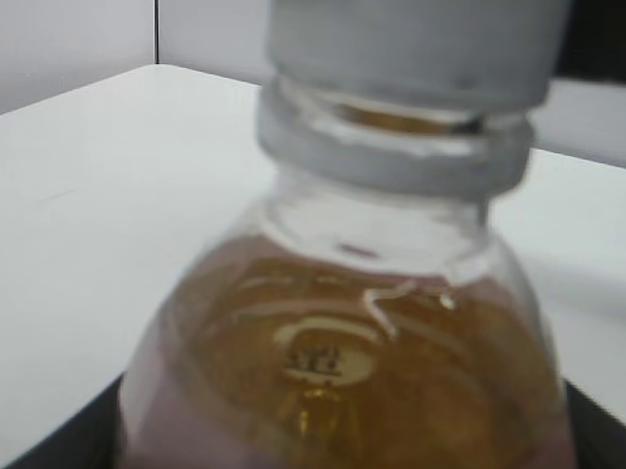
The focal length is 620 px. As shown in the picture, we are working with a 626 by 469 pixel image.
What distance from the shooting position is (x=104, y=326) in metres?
0.330

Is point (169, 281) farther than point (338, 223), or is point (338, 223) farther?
point (338, 223)

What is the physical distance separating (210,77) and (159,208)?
31.5 cm

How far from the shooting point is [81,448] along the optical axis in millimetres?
89

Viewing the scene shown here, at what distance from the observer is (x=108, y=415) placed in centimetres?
9.9

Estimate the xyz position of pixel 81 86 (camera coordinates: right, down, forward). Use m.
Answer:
(-0.255, -0.164, 0.682)

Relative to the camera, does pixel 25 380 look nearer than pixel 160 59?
Yes

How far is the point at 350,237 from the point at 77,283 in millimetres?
180

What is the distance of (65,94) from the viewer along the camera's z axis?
2.001 ft

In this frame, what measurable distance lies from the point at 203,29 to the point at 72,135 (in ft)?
0.818

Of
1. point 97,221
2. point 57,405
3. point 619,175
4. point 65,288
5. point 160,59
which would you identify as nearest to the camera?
point 57,405

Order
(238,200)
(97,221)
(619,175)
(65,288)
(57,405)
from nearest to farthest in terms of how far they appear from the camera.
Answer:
(57,405) < (65,288) < (97,221) < (238,200) < (619,175)

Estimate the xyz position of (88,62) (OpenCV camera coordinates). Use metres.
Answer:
(-0.246, -0.189, 0.679)

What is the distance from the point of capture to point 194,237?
1.358ft

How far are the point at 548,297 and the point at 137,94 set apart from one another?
1.463 ft

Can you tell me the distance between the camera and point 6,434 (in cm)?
26.6

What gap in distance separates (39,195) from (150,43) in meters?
0.363

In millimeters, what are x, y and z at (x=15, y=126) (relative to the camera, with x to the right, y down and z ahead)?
(-253, -92, 531)

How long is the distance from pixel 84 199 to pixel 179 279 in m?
0.124

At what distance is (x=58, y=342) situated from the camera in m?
0.315

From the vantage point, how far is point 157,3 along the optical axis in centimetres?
72.0

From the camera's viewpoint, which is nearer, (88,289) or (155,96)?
(88,289)

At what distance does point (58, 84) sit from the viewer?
65.7cm
